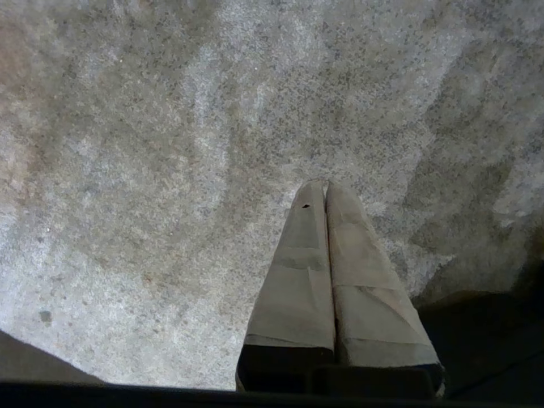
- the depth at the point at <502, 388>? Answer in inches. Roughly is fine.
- It's 11 in away.
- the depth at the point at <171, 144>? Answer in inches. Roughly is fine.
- It's 17 in away.
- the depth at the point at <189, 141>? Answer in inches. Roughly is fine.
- It's 17 in away.
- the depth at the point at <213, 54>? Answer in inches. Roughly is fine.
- It's 15 in away.
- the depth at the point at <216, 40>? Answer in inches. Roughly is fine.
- It's 15 in away.
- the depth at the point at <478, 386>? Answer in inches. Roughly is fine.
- It's 11 in away.
